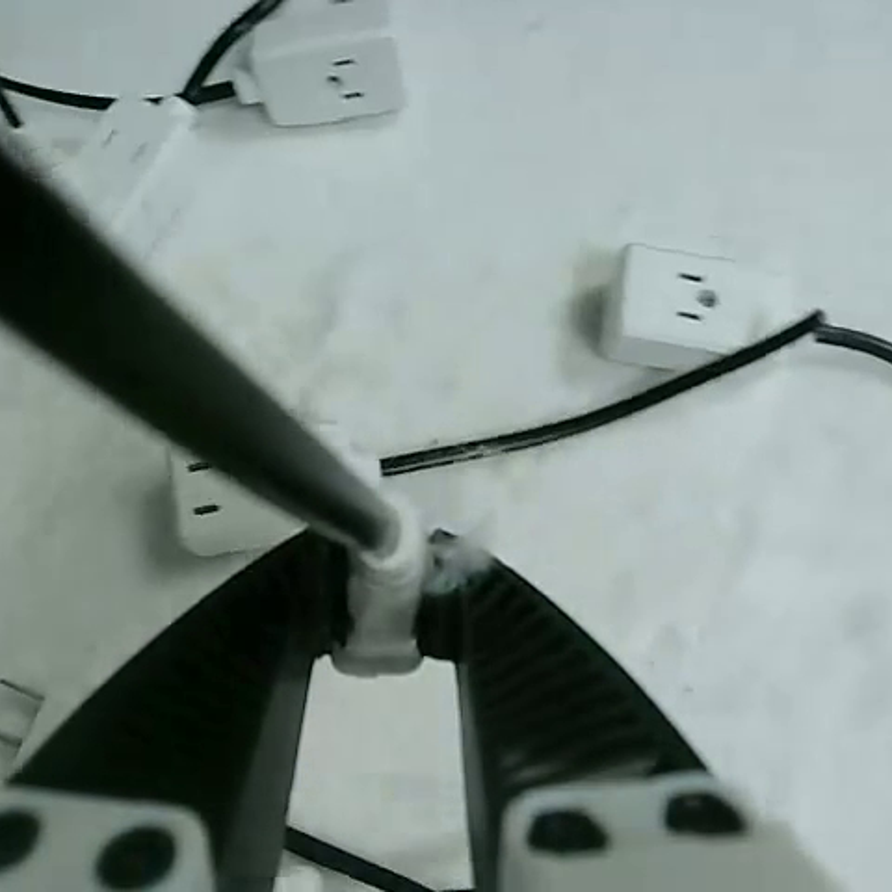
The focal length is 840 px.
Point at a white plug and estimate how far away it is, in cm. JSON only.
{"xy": [324, 65], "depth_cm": 26.2}
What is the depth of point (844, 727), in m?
0.21
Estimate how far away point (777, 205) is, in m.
0.27
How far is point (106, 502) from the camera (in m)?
0.24
